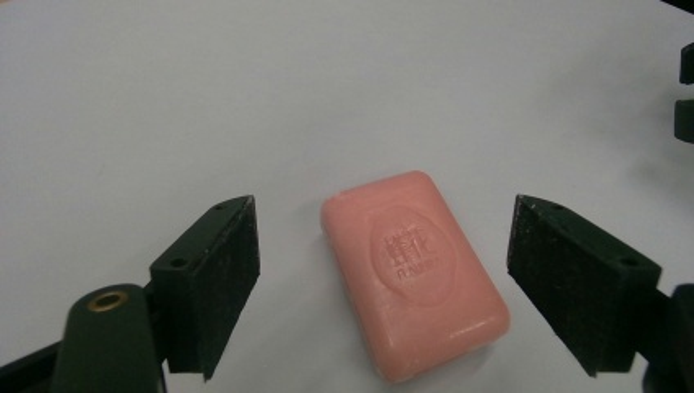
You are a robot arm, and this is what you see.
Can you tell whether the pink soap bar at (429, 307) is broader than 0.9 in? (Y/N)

Y.

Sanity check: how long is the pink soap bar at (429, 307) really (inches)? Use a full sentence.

Measured along its longest side, the pink soap bar at (429, 307) is about 2.9 in.

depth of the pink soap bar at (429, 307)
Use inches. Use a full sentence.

The camera sees the pink soap bar at (429, 307) at a depth of 5.0 in.

